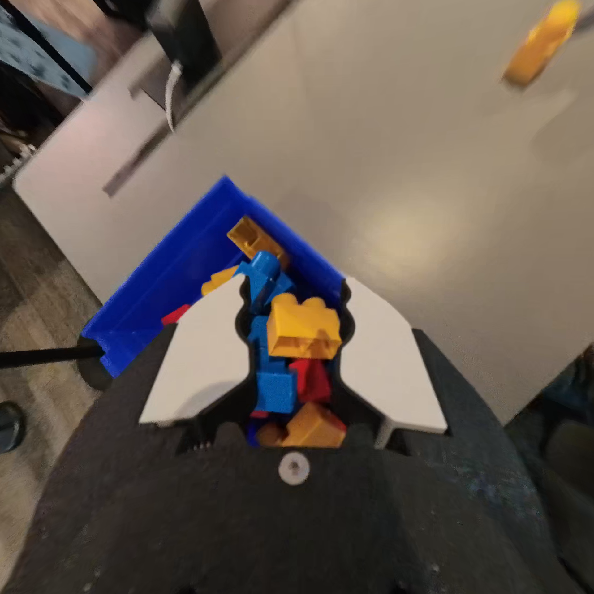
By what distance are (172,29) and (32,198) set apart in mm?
344

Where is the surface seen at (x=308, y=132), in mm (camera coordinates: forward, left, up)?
(345, -16, 228)

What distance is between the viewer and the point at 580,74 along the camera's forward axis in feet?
0.961

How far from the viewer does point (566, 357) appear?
260mm

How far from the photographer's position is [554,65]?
299 millimetres

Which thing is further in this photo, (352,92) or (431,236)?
(352,92)

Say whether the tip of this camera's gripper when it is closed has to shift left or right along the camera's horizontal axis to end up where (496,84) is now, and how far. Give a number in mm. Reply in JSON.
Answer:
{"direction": "right", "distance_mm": 248}

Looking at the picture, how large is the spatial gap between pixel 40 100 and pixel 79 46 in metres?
0.465

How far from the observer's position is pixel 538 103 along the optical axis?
0.975 feet

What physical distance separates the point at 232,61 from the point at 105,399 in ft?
1.651

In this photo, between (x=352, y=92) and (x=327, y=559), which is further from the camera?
(x=352, y=92)

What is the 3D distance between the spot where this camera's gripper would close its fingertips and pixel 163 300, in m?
0.219

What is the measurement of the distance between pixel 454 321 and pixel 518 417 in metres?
0.195

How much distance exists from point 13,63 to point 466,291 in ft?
6.207

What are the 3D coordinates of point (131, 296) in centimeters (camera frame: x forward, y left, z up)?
(25.7, 17.1, 0.0)

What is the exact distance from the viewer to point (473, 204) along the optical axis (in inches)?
11.63

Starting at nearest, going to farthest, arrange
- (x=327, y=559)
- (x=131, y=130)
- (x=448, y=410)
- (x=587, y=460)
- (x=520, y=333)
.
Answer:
(x=327, y=559) → (x=448, y=410) → (x=520, y=333) → (x=587, y=460) → (x=131, y=130)

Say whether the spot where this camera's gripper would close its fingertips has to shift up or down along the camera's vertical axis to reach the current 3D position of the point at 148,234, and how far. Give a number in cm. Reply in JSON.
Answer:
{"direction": "up", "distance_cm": 8.3}

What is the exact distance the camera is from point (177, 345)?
0.268 ft

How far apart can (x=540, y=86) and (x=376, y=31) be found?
0.220 meters

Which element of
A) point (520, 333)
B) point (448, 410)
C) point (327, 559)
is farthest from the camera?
point (520, 333)

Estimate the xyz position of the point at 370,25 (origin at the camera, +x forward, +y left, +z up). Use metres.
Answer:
(0.350, -0.103, 0.380)

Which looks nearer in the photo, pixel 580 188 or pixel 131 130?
pixel 580 188

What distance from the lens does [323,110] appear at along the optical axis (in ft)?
1.133

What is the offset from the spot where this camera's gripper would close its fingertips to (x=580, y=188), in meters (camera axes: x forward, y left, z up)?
(0.134, -0.317, 0.111)

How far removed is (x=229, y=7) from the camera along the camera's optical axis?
396 millimetres

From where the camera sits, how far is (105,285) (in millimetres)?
369
